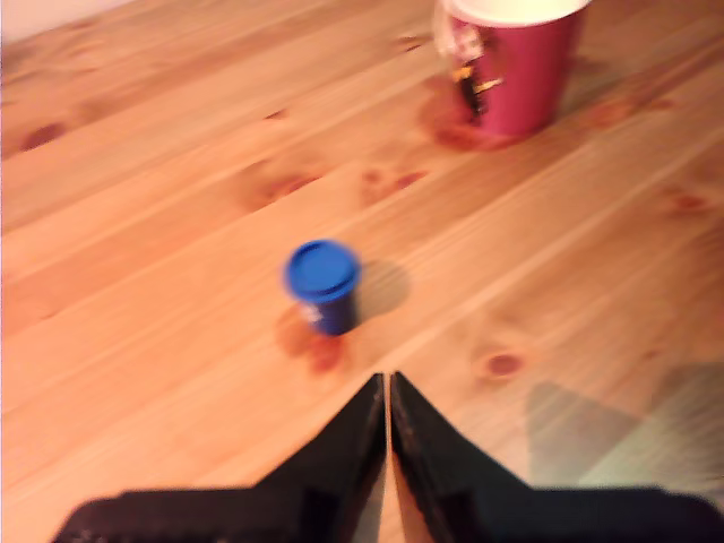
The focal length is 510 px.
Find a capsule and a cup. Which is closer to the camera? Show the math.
Capsule: at (322, 283), depth ≈ 23.3 cm
Cup: at (511, 61), depth ≈ 30.8 cm
Depths: 23.3 < 30.8
Closer to the camera: capsule
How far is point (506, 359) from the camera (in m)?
0.244
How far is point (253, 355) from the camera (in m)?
0.261
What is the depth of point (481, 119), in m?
0.351
